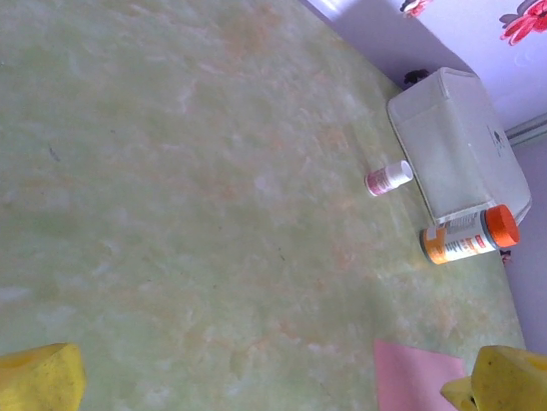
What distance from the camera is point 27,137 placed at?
0.758ft

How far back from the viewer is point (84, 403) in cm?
20.2

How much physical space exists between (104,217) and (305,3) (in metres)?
0.452

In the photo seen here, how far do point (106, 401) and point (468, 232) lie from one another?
449 mm

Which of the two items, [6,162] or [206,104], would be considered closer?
[6,162]

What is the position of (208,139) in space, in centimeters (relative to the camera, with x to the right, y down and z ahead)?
(-5.5, -5.5, 33.2)

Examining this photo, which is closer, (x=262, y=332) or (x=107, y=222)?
(x=107, y=222)

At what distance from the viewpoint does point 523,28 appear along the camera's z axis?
0.619 meters

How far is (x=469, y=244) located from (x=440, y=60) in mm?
344

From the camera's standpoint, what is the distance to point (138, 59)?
1.016 feet

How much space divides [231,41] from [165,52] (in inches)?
3.58

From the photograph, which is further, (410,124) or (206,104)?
(410,124)

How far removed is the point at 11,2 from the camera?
254 mm

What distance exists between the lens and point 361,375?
362 mm

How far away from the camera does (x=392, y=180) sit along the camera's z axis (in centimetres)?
46.8

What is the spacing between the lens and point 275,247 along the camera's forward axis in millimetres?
343

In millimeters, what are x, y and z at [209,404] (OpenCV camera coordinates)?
(-42, 129, 250)

